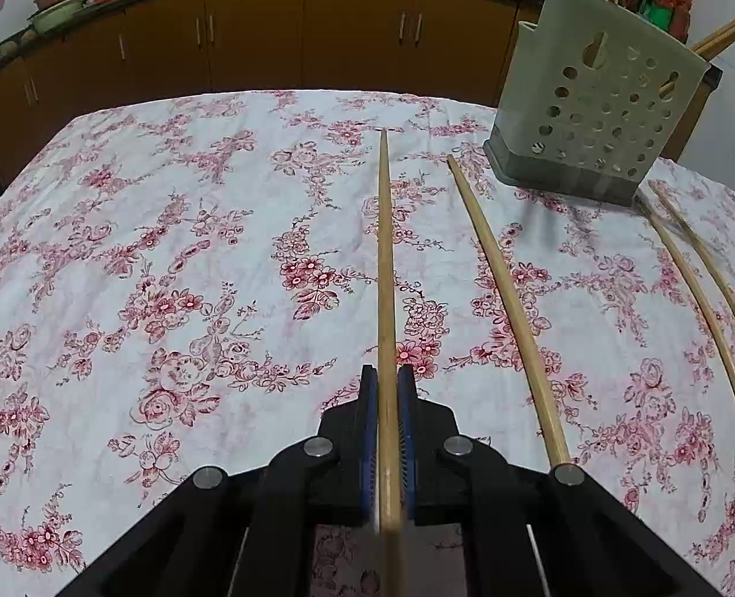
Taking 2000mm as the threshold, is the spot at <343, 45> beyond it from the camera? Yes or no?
no
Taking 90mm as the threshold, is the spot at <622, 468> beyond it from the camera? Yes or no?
yes
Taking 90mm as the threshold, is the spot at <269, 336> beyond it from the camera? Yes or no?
yes
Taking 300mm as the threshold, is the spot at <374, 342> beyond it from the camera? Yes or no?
no
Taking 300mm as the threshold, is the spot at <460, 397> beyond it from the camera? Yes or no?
no
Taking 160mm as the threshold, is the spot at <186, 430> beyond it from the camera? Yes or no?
no
